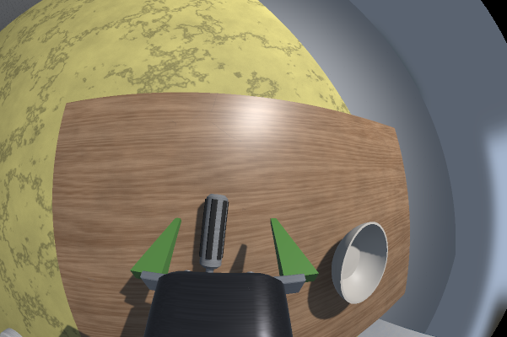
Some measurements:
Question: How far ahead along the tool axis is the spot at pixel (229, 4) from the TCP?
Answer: 10.5 in

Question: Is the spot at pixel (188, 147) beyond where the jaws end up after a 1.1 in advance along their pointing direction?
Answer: Yes

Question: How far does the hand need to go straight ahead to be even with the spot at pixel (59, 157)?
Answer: 0.6 in

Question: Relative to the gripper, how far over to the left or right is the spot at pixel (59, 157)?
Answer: Left by 7.4 in

